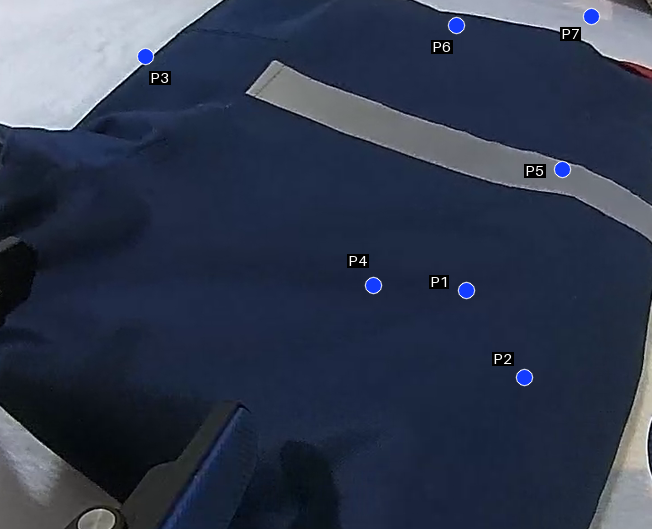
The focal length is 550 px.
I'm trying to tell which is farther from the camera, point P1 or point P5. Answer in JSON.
{"result": "point P5"}
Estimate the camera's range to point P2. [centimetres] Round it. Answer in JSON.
{"result_cm": 17}
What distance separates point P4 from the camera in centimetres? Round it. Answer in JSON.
{"result_cm": 19}
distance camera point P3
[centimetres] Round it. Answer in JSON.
{"result_cm": 39}
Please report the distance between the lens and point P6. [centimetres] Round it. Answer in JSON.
{"result_cm": 30}
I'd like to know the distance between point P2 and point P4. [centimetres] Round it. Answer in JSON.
{"result_cm": 6}
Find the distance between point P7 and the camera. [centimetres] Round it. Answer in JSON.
{"result_cm": 50}
